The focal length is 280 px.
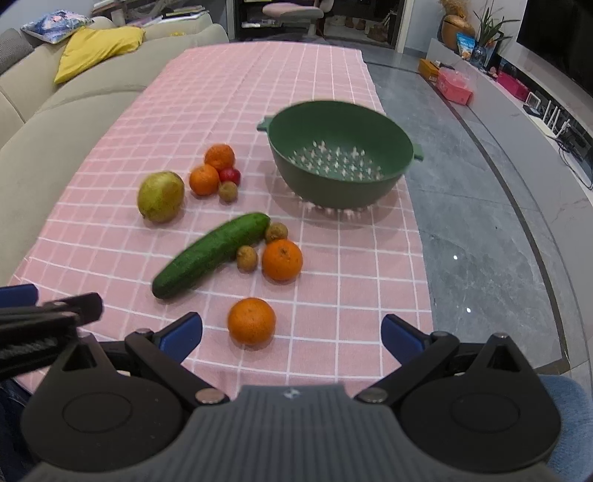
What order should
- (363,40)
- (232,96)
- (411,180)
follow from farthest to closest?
1. (363,40)
2. (411,180)
3. (232,96)

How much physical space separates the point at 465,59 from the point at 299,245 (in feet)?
7.61

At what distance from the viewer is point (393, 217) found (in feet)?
1.20

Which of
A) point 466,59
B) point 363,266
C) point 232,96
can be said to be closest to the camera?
point 363,266

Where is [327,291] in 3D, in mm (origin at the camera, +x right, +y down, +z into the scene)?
(38, 45, 299)

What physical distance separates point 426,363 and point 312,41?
2453mm

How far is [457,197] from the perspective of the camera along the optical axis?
996 mm

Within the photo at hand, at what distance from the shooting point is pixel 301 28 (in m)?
2.02

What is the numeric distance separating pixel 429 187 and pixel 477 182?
0.31 m

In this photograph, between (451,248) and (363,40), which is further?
(363,40)

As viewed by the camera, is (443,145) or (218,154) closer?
(218,154)

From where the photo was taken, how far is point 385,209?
0.37m

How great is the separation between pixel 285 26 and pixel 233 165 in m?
2.58

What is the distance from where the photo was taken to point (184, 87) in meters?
0.59

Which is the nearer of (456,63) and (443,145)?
(443,145)

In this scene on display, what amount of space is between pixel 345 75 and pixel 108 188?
25.81 inches

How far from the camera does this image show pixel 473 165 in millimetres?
1132

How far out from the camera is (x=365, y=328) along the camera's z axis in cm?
27.7

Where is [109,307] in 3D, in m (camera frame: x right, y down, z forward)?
(-0.219, 0.068, 0.274)

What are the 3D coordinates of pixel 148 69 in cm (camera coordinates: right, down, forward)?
(-50.0, -62.5, 71.7)

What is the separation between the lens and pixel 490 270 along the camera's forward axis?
80.2 centimetres

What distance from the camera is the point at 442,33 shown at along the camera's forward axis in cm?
161.2

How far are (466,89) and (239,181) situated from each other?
2.00 meters
